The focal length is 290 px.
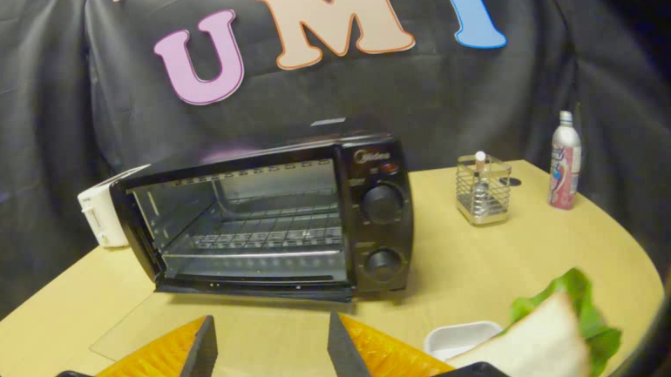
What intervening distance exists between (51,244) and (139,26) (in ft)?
2.889

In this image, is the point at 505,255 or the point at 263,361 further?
the point at 505,255

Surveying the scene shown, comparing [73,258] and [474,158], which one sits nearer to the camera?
[474,158]

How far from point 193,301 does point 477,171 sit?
0.475 m

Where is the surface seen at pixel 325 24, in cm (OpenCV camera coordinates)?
(0.1, -48.1, 62.0)

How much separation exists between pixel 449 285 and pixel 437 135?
51.7 centimetres

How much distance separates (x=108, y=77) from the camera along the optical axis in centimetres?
69.9

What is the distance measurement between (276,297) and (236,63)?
0.696 m

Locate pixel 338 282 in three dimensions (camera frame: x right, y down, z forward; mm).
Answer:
(7, 120, 305)

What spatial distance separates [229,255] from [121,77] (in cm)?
88.6

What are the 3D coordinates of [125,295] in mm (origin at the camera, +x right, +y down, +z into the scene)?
(-329, 196, 334)

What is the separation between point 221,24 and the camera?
634 mm

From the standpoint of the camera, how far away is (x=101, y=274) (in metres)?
0.396

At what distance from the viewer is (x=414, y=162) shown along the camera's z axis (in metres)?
0.761

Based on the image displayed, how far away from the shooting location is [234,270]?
1.099ft

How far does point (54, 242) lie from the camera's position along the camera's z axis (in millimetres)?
540

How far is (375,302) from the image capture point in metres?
0.307

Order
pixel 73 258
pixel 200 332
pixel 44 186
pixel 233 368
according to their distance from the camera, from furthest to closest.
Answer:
1. pixel 73 258
2. pixel 44 186
3. pixel 233 368
4. pixel 200 332

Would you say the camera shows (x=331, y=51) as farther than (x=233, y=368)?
Yes

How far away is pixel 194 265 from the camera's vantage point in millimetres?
342

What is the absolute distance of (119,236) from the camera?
49.5cm

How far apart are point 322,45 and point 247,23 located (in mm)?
223

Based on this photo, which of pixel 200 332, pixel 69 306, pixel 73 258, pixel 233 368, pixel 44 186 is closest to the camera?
pixel 200 332
